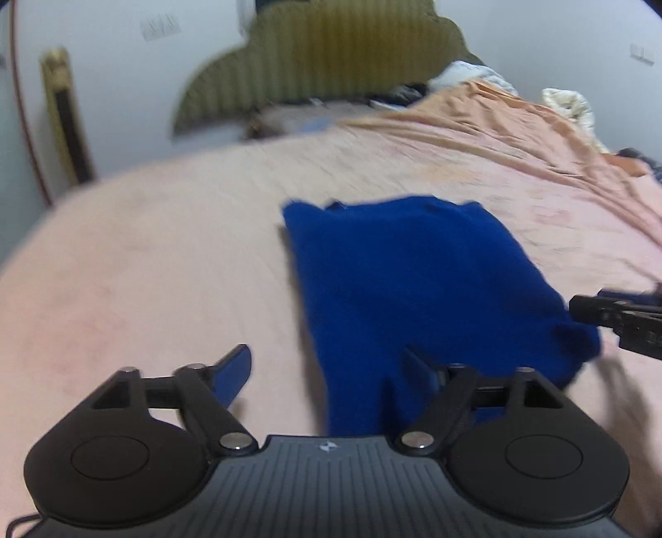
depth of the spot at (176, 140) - 1236 millimeters
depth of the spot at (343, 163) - 526 millimeters
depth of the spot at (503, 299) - 205 millimeters
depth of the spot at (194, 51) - 1032 millimeters
